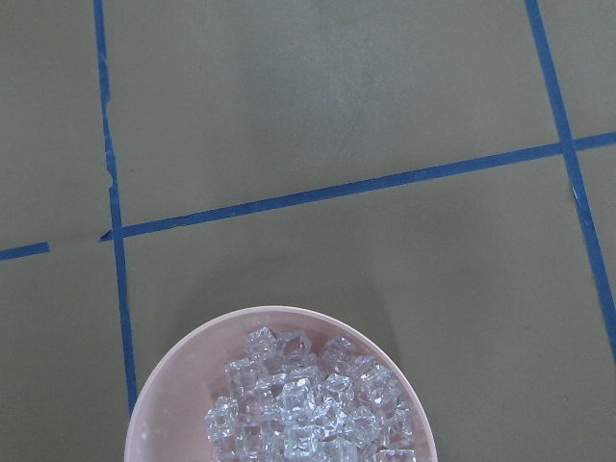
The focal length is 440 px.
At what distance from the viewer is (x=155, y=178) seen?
0.42m

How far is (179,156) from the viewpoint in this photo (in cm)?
42.2

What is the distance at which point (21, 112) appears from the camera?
454 millimetres

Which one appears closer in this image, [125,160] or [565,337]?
[565,337]

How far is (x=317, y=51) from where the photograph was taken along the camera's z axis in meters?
0.41

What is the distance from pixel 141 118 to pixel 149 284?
6.32 inches

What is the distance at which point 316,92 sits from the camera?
409 mm

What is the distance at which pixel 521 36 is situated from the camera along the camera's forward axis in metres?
0.39

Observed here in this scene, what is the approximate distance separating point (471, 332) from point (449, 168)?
0.14m

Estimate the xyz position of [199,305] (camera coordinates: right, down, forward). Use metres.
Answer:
(-0.099, 0.069, 0.402)

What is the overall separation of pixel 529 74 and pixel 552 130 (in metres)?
0.05

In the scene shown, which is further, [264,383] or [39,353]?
[39,353]

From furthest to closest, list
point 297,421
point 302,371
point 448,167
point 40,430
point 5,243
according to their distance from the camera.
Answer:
1. point 5,243
2. point 40,430
3. point 448,167
4. point 302,371
5. point 297,421

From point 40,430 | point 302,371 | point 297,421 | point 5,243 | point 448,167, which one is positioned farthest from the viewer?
point 5,243

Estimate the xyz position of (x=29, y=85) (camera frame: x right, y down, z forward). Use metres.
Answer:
(-0.288, -0.149, 0.457)

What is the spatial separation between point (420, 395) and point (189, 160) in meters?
0.29

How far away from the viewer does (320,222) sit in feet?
1.29

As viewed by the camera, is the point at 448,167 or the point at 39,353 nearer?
the point at 448,167

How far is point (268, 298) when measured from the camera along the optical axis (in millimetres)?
394

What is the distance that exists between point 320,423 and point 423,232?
0.17m

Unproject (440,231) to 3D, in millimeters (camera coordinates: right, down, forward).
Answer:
(111, 2, 378)

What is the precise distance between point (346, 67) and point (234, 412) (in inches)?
12.27

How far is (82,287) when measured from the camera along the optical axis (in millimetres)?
421
